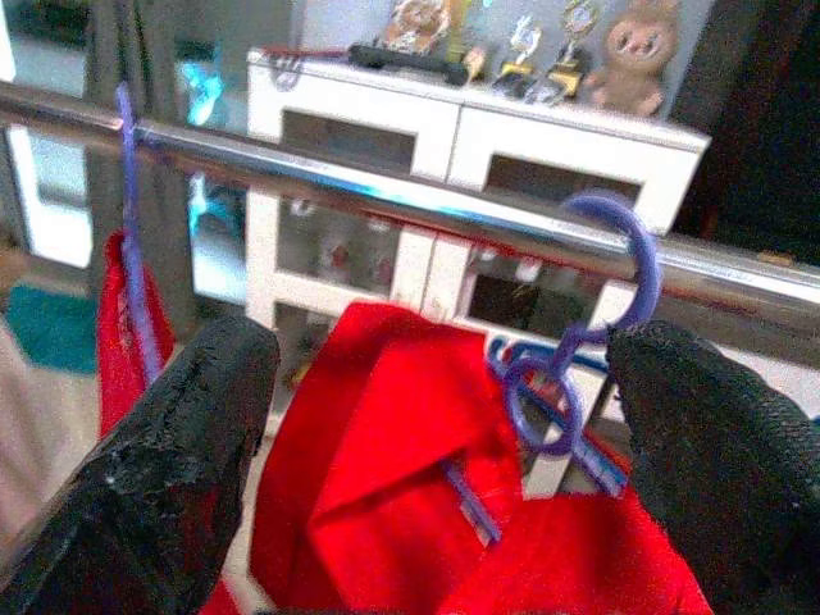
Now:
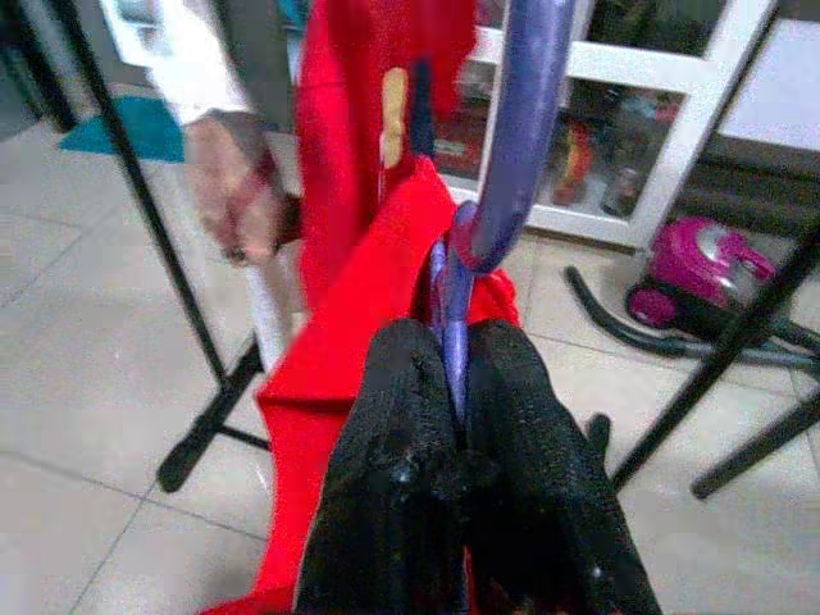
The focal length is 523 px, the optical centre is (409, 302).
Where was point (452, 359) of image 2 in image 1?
moved
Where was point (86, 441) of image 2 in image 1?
out of view
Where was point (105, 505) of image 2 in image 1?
out of view
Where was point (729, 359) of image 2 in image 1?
out of view
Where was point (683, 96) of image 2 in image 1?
hidden
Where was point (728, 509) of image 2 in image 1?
out of view
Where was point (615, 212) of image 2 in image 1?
hidden
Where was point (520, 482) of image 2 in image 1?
on the gripper
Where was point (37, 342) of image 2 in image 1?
out of view
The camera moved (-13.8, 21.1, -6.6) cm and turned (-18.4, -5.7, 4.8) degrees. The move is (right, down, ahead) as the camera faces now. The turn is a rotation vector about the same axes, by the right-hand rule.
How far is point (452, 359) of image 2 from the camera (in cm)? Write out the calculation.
Match in image 1: it moved, so can't triangulate
Estimated depth ≈ 8.1 cm
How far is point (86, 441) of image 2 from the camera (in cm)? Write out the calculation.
Match in image 1: out of view, so can't triangulate
Estimated depth ≈ 91.2 cm
